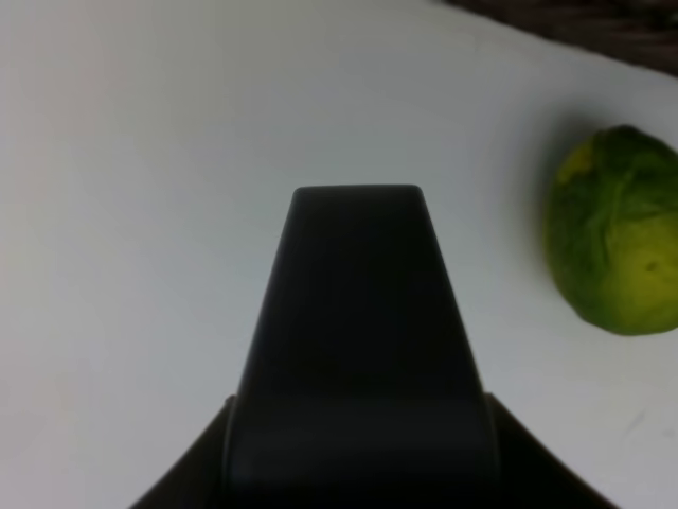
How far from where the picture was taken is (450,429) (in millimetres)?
80

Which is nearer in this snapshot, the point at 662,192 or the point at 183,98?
the point at 662,192

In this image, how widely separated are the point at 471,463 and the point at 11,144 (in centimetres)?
22.6

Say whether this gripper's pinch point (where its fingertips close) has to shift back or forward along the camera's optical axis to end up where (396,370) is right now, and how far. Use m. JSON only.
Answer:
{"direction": "back", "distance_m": 0.035}

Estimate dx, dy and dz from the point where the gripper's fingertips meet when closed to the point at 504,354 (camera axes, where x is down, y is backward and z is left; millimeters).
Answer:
(13, -163, -68)

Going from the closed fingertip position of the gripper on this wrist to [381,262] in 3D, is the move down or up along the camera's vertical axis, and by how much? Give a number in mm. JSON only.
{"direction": "up", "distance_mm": 29}

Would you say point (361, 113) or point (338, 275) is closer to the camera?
point (338, 275)

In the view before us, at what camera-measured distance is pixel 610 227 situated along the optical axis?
0.230m

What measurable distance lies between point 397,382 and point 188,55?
195mm

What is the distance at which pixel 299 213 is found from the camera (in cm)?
14.3

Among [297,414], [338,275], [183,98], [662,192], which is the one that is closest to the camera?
[297,414]

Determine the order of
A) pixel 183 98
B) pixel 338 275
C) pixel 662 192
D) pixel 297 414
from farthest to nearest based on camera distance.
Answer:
pixel 183 98
pixel 662 192
pixel 338 275
pixel 297 414

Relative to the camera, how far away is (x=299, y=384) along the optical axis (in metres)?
0.085

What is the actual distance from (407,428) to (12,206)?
21.8cm

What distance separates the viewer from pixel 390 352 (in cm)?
9.3

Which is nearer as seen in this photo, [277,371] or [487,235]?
[277,371]

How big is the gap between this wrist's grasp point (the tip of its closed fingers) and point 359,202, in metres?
0.051

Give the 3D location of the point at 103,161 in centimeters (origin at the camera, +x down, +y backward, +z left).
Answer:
(-3.7, -24.8, 9.3)

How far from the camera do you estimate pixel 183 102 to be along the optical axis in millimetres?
248

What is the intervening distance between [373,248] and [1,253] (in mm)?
186

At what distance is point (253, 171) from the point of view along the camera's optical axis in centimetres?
25.7

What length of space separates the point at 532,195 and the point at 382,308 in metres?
0.189

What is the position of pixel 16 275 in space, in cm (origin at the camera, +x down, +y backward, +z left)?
(0.7, -25.2, 12.8)

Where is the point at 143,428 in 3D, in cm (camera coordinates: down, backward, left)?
(7.1, -27.1, 8.4)

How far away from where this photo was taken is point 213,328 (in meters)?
0.267

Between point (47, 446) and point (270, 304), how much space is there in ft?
0.683

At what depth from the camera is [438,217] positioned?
271 mm
